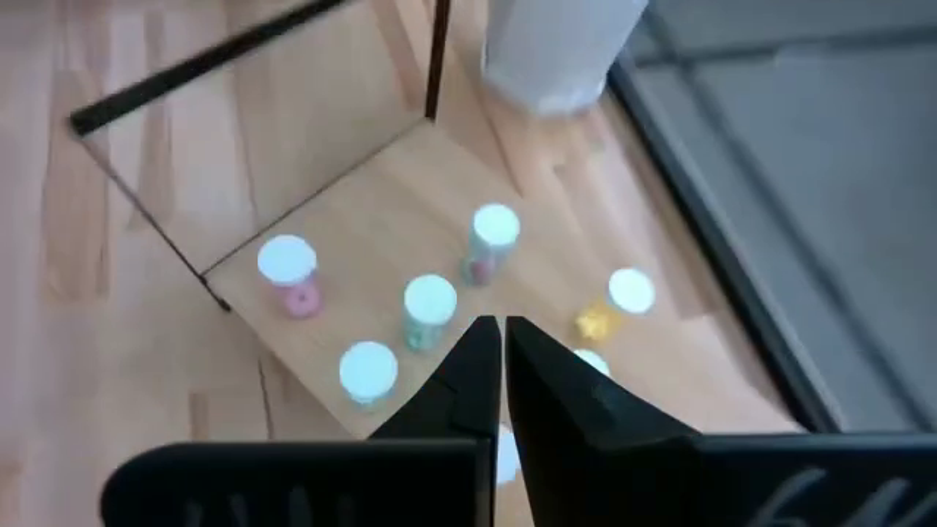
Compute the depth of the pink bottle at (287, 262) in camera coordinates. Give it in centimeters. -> 23.3 cm or so.
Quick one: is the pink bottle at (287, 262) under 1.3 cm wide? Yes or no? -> No
